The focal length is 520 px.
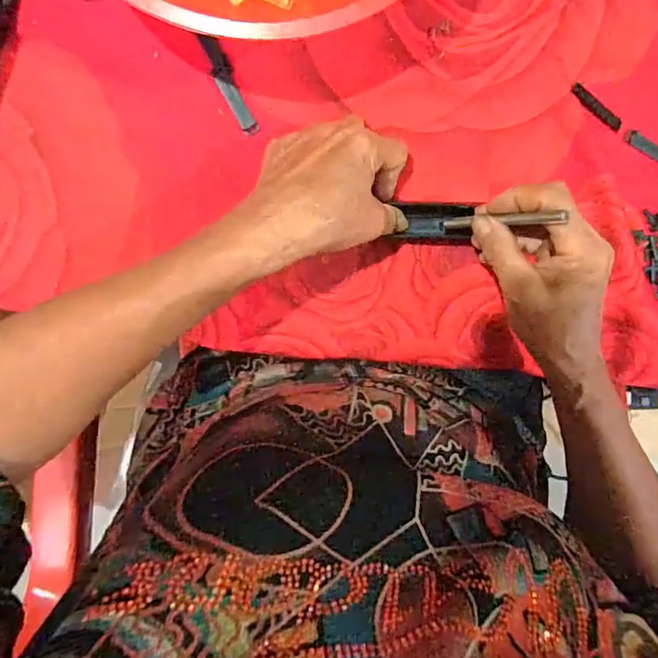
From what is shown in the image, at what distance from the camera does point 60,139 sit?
13.98 inches

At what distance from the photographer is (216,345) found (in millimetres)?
392

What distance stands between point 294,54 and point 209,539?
28.2cm

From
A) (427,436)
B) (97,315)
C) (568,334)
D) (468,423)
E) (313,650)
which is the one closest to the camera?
(313,650)

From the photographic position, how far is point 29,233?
370mm

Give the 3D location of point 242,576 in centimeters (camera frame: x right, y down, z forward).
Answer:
(-2.8, 8.7, 20.5)

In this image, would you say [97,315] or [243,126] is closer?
[97,315]

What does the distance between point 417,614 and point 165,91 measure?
32.6 cm

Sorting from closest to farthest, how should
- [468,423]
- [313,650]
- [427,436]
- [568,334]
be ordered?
1. [313,650]
2. [568,334]
3. [427,436]
4. [468,423]

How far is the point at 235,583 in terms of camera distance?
0.202 m

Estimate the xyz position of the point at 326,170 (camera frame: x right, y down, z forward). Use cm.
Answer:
(0.1, -8.8, 27.8)

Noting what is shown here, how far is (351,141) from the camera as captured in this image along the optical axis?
28.6cm

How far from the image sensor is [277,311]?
0.381m

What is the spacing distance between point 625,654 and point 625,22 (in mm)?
377

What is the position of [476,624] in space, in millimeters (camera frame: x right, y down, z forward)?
(57, 108, 199)

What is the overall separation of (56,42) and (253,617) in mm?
346

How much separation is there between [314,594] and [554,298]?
0.190m

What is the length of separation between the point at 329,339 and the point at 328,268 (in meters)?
0.052

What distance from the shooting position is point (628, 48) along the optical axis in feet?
1.062

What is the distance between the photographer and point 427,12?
32.0 cm

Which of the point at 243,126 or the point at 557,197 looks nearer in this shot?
the point at 557,197

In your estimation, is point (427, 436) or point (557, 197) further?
point (427, 436)

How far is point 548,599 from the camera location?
0.734 ft
